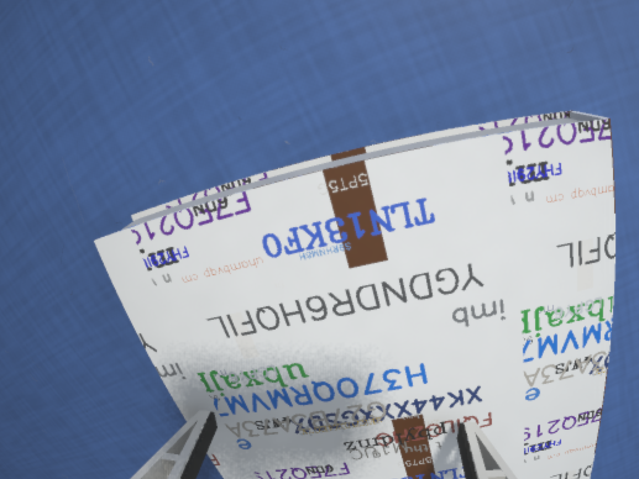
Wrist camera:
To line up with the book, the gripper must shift right.
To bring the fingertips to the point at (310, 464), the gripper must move 1.1 centimeters left, 2.5 centimeters down and 0.5 centimeters forward.
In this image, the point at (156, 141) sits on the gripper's left.
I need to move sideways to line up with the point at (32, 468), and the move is 21.3 centimeters left.
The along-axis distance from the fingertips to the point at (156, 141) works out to 2.5 centimeters.
